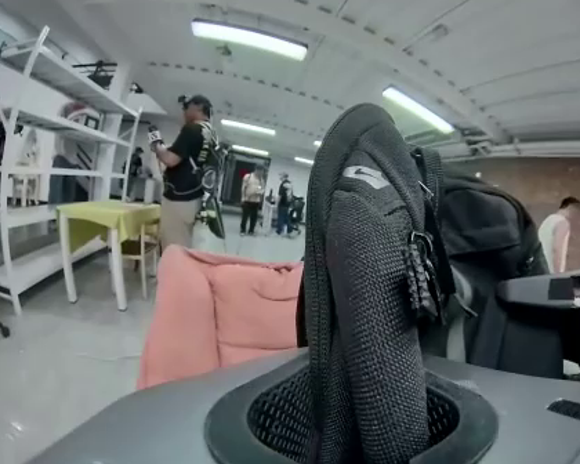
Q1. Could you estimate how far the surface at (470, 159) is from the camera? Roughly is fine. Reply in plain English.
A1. From the viewpoint of this photo, the surface at (470, 159) is 296 cm away.

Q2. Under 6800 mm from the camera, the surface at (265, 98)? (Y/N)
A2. Y

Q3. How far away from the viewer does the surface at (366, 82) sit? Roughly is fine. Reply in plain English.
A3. From the lens, the surface at (366, 82) is about 254 cm away.

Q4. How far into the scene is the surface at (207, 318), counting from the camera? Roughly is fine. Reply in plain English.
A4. The range from the camera to the surface at (207, 318) is 49 cm.

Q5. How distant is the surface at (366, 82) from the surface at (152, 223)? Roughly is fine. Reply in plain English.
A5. Going straight from the surface at (152, 223) to the surface at (366, 82) covers 313 cm.

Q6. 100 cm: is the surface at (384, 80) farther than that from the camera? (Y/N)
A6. Y

